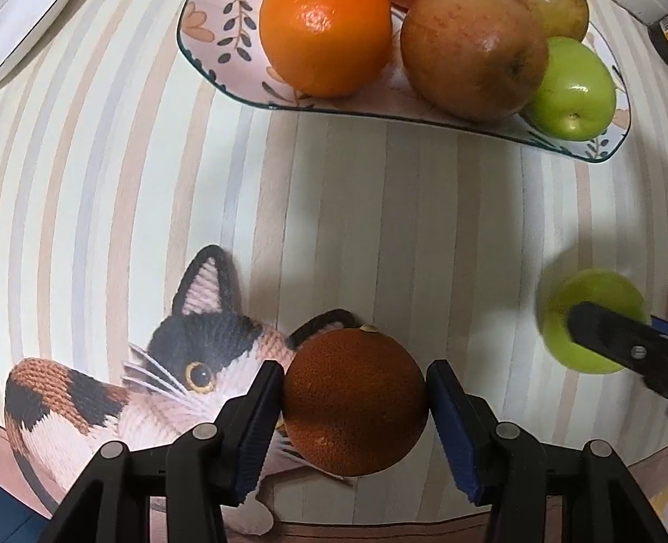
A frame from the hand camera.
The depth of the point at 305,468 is 6 in.
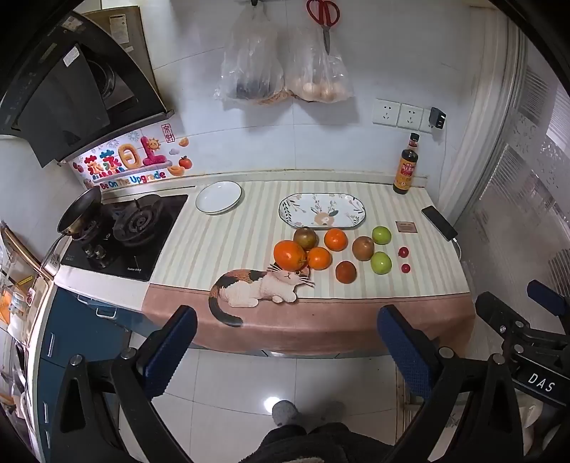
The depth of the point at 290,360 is 43 in.
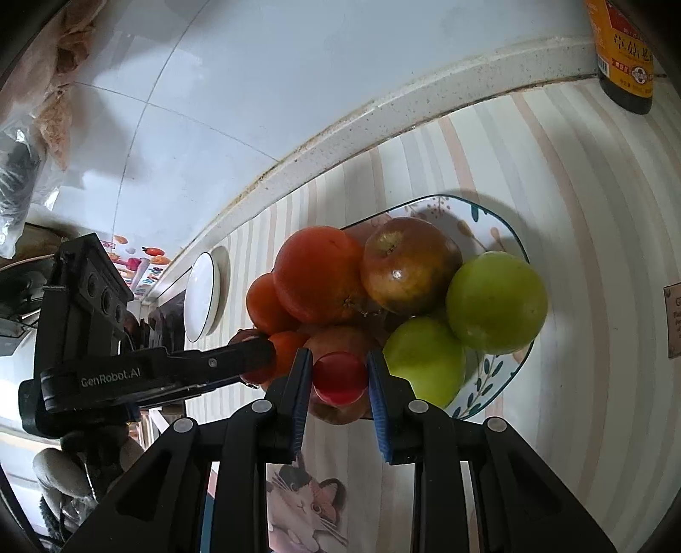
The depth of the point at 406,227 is 6 in.
